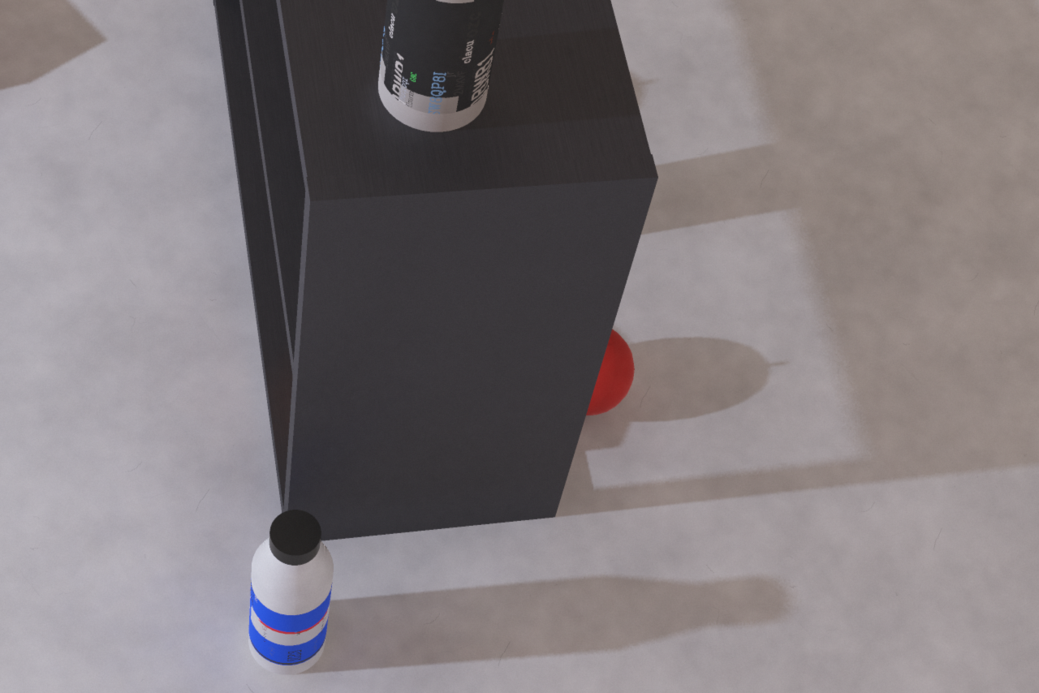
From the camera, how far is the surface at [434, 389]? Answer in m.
1.24 m

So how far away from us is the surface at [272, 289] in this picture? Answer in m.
1.46 m

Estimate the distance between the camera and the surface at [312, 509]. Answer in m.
1.34 m

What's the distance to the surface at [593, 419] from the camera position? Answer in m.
1.46 m

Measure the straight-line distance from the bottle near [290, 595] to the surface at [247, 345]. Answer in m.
0.27 m

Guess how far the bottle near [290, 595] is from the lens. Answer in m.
1.24 m

